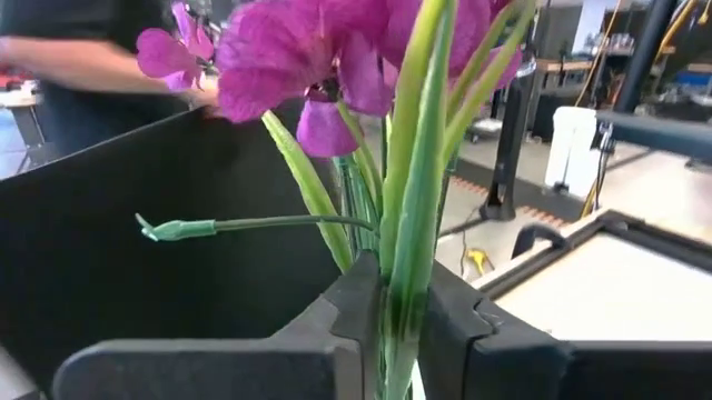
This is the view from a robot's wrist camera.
Depth to the spot at 342,319, please.

6.5 cm

Which is nearest the camera out of the spot at 505,269 and the spot at 574,155?

the spot at 505,269

how far away is the spot at 342,319 from the spot at 572,32

483.4 cm

Say the depth of the spot at 460,250.

210.6 cm

